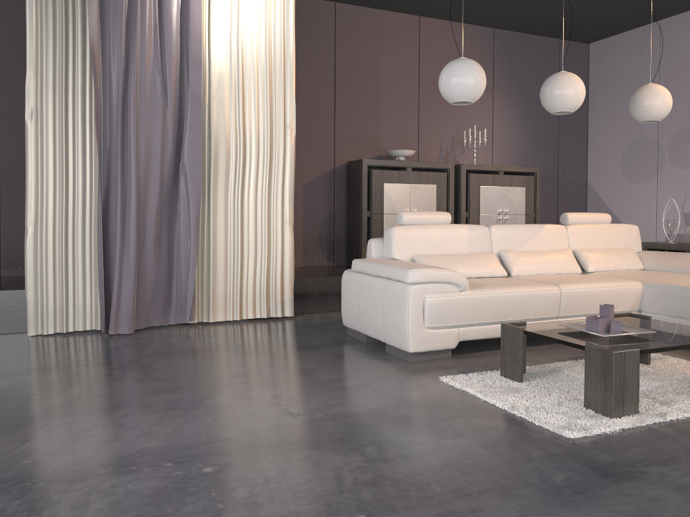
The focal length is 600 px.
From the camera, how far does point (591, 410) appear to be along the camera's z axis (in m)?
2.53

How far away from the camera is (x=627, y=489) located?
1.85 metres

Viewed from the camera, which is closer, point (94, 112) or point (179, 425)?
point (179, 425)

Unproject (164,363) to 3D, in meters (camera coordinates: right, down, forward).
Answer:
(-0.99, 0.58, 3.33)

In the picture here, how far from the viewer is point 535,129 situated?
7137 mm

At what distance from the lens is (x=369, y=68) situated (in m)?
6.19

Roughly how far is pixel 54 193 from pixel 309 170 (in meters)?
2.58

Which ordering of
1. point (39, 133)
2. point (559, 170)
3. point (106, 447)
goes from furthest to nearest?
point (559, 170) → point (39, 133) → point (106, 447)

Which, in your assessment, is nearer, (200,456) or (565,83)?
(200,456)

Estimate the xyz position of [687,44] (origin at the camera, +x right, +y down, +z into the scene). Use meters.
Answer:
(3.62, -2.26, 6.21)

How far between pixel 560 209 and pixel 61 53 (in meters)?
5.77

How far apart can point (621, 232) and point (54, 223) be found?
14.1 feet

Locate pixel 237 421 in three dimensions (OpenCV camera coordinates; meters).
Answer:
(-0.43, 0.65, 2.42)

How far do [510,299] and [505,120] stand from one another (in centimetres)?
396

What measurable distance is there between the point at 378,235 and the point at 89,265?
2.74 m

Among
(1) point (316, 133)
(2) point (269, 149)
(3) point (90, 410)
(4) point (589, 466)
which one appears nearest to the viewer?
(4) point (589, 466)

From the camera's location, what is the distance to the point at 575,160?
7433 mm

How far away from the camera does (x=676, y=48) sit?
633cm

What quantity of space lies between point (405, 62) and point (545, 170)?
7.42ft

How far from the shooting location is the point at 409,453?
2113 millimetres

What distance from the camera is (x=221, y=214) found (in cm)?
450

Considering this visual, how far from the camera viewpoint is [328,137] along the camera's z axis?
19.9ft

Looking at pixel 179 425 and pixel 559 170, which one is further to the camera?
pixel 559 170
